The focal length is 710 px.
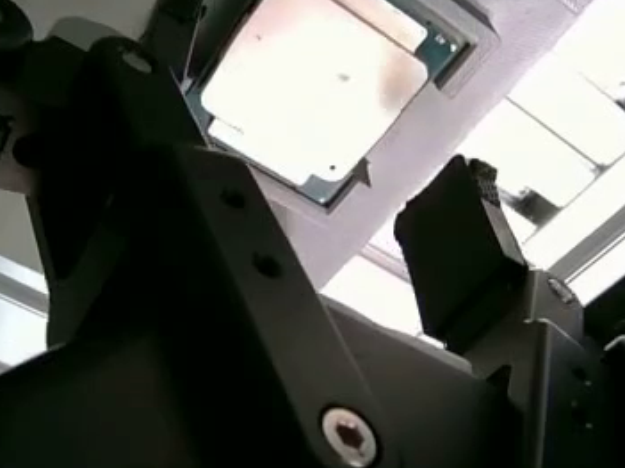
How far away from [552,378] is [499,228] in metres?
0.05

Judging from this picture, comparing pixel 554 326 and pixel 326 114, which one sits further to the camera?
pixel 326 114

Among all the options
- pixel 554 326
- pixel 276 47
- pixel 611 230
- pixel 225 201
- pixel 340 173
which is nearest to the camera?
pixel 225 201

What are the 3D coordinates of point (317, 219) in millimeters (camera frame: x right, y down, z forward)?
(1, -4, 190)

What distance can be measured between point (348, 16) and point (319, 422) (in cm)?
10.9

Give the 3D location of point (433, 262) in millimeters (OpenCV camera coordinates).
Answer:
(25, 6, 147)

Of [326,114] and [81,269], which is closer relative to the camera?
[81,269]

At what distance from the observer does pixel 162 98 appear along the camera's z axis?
0.11 m

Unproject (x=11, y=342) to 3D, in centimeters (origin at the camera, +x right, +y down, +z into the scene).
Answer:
(-10.5, 3.8, 23.9)

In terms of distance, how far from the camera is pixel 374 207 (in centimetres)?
20.4

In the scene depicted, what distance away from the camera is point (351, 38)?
15.8 cm

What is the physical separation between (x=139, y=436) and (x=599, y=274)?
0.19 m

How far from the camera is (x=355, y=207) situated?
0.666 feet

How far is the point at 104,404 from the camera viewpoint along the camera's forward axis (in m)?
0.07

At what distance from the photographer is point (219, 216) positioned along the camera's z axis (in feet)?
0.28

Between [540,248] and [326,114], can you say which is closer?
[326,114]

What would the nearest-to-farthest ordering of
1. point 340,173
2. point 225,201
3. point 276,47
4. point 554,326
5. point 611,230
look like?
point 225,201 → point 554,326 → point 276,47 → point 340,173 → point 611,230

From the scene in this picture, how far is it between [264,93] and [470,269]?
0.208 ft

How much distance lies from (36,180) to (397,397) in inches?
2.58

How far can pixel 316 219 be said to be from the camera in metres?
0.19

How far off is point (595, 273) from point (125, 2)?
0.525 feet

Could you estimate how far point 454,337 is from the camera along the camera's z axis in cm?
13.4

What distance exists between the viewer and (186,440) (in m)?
0.07
